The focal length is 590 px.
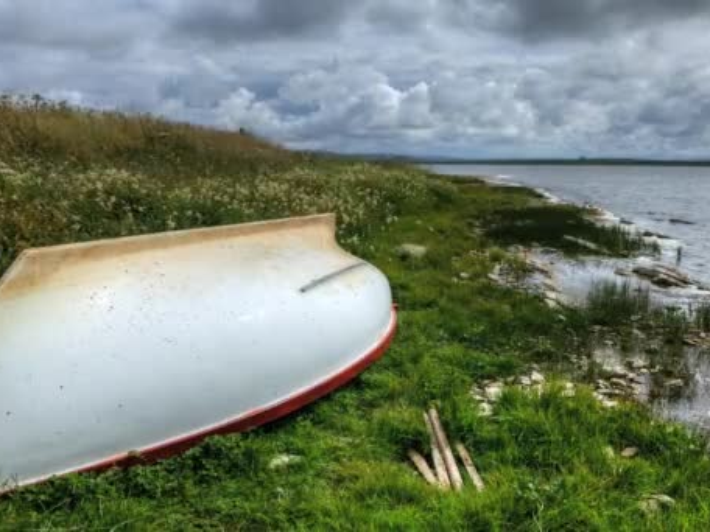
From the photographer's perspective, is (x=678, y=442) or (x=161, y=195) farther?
(x=161, y=195)

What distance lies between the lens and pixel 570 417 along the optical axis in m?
5.21

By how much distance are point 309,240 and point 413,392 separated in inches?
76.2

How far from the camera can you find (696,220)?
3005 centimetres

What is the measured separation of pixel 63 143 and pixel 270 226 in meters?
9.51

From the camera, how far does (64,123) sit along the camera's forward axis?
13.9 meters

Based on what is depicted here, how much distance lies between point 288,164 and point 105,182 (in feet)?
43.9

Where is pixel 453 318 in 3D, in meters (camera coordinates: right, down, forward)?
(1.44, 0.76, 8.51)

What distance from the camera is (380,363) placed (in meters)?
6.59

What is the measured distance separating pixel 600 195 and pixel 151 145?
45.9 metres

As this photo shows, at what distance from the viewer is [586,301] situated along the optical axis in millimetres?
10629

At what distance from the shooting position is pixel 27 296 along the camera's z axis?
12.7ft

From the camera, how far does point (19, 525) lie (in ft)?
10.8

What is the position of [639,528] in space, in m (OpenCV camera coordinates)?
(1.77, 1.63, 3.63)

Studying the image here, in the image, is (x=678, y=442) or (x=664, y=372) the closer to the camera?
(x=678, y=442)

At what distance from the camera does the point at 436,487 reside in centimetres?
410

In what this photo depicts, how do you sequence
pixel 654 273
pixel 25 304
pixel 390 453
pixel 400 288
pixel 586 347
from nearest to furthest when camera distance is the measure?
1. pixel 25 304
2. pixel 390 453
3. pixel 586 347
4. pixel 400 288
5. pixel 654 273

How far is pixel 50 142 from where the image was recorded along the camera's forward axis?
12969mm

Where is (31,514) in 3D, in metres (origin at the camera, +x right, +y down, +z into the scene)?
(-1.86, 1.43, 3.41)

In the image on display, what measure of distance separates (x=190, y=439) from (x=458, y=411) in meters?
2.32

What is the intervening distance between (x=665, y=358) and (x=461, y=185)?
35.8 meters

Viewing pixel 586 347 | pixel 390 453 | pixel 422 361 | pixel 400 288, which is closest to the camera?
pixel 390 453

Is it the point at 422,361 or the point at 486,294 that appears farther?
the point at 486,294
